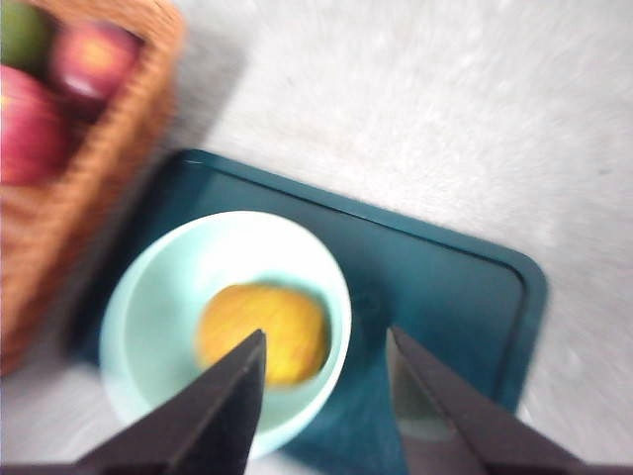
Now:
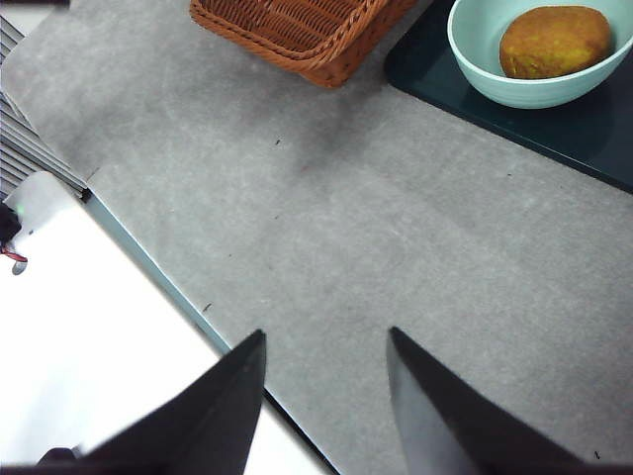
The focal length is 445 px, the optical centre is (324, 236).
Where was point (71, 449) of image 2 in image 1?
out of view
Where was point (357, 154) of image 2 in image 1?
out of view
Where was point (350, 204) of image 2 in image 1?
out of view
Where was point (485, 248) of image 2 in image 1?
out of view
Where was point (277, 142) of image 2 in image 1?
out of view
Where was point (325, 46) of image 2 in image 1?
out of view
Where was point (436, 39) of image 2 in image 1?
hidden
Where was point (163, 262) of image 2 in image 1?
out of view
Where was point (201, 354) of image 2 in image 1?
out of view
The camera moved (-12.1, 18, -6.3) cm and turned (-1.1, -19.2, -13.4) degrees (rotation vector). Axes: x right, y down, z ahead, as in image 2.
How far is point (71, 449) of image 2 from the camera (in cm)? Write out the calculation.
In image 1: out of view, so can't triangulate
Depth ≈ 34.4 cm
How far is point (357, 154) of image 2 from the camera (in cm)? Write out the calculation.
In image 1: out of view, so can't triangulate
Depth ≈ 36.9 cm
